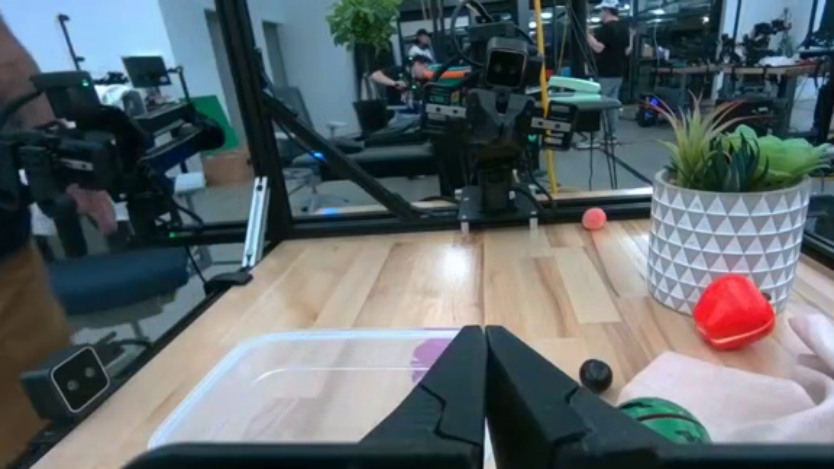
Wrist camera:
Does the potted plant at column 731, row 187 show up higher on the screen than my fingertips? Yes
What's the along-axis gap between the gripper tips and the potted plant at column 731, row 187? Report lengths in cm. Around 31.1 cm
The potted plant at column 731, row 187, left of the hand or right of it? Right
